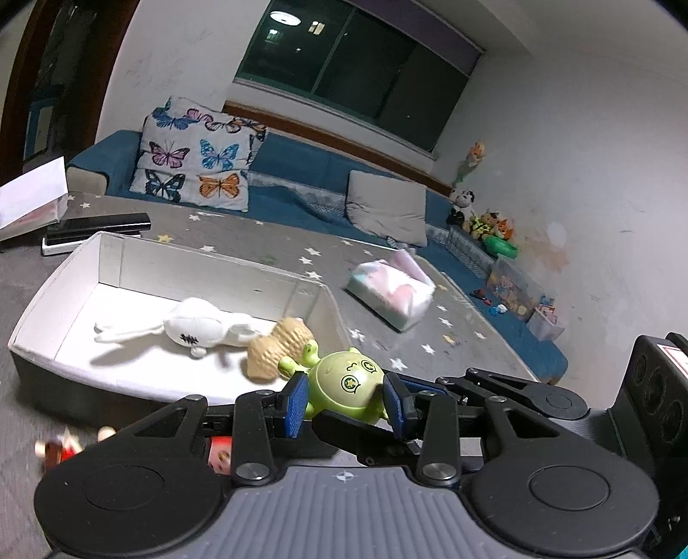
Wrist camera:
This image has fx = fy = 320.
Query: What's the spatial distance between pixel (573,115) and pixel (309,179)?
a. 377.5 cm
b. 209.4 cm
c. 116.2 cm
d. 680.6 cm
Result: b
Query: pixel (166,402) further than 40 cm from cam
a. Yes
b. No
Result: b
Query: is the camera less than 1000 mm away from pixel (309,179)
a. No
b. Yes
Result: a
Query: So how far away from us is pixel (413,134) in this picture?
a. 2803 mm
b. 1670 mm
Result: a
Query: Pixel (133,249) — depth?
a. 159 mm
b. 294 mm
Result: b
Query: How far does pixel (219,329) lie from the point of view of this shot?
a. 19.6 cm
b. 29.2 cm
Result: b
